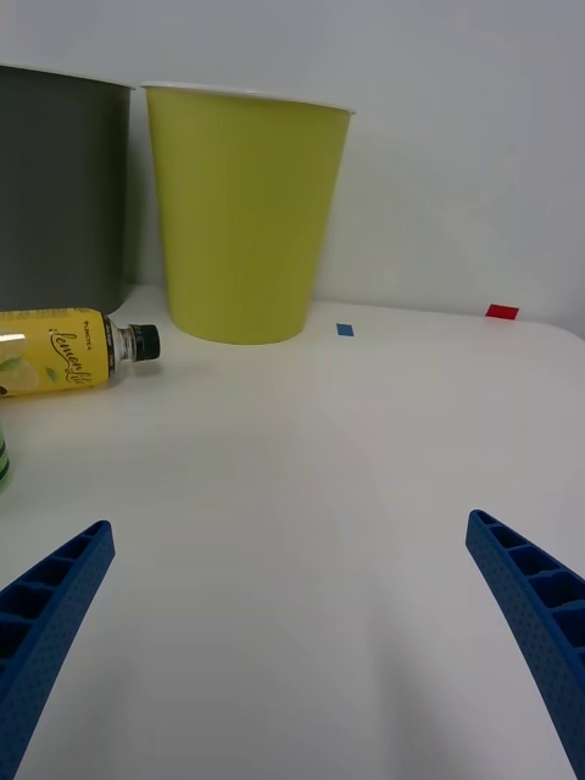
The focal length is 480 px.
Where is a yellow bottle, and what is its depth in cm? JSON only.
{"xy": [42, 350], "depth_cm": 34.9}
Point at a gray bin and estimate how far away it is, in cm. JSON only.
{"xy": [61, 159], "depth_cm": 41.7}
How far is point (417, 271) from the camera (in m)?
0.652
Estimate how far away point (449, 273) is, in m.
0.655
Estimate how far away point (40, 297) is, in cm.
47.9
